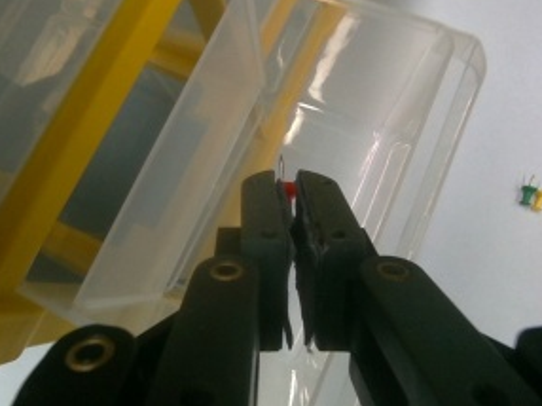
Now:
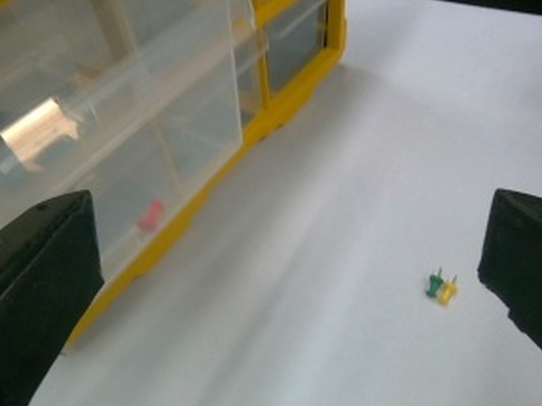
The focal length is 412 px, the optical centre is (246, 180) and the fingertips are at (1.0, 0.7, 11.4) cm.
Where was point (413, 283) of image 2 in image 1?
[507, 193]
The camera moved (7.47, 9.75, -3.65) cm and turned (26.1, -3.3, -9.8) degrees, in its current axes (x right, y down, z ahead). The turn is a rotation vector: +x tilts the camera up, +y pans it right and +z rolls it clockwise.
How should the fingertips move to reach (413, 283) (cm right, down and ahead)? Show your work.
Same point in image 1: (507, 193)
Lens distortion: small
Corrected for the turn = (507, 193) rotated by (-26.1, 3.3, 9.8) degrees = (564, 463)
Shift in y = 463 - 283 = 180 px
Pixels from centre = 463 - 180 = 283 px
Depth = (focal length * move down - pixels from centre * move ahead) / shift = (412 * 9.75 - 283 * (-3.65)) / 180 = (4017 - (-1032.95)) / 180 = 5049.95 / 180 = 28.1 cm
Right of the camera = (x - centre x) * depth / focal length = (413 - 246) * 28.1 / 412 = 11.4 cm
Down from the camera = (y - centre y) * depth / focal length = (283 - 180) * 28.1 / 412 = 7.0 cm
From the fingertips = (right, down, depth) - fingertips = (11.4, 7.0, 28.1) - (1.0, 0.7, 11.4) = (10.4, 6.3, 16.7) cm
Between the fingers? no
